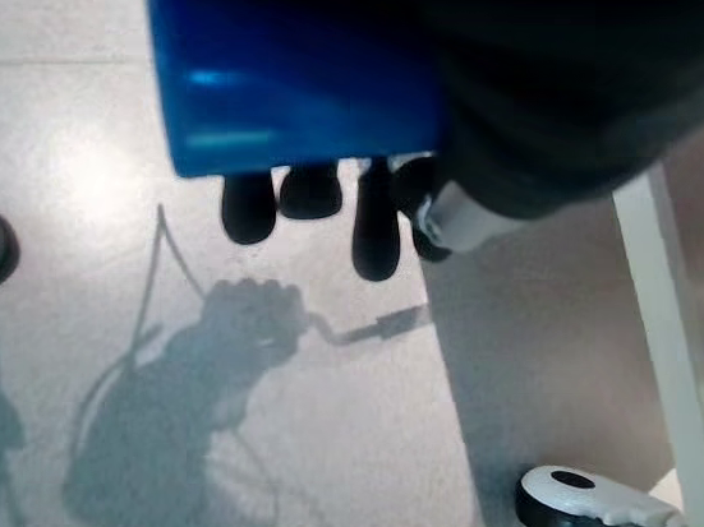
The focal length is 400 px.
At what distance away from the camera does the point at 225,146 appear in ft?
0.249

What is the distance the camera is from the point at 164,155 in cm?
36.8

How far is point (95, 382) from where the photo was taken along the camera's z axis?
31.6 cm

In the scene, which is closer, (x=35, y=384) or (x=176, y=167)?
(x=176, y=167)

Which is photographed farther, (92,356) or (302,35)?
(92,356)

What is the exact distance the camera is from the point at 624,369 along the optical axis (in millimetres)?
575

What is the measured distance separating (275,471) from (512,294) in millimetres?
342

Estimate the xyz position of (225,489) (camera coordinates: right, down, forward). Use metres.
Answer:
(-0.105, 0.188, 0.329)

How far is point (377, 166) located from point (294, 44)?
2.59 inches

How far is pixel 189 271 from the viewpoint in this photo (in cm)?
35.8

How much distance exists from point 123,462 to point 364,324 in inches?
9.20

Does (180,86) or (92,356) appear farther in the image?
(92,356)

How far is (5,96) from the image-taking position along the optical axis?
12.87 inches

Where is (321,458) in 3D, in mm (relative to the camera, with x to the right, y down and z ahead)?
(-28, 180, 362)

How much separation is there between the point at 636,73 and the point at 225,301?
1.153 ft

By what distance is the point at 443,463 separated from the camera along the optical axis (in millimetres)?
417

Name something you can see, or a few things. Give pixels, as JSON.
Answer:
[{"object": "blue handle", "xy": [288, 86]}, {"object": "white caster", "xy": [587, 508]}]

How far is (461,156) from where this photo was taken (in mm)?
80
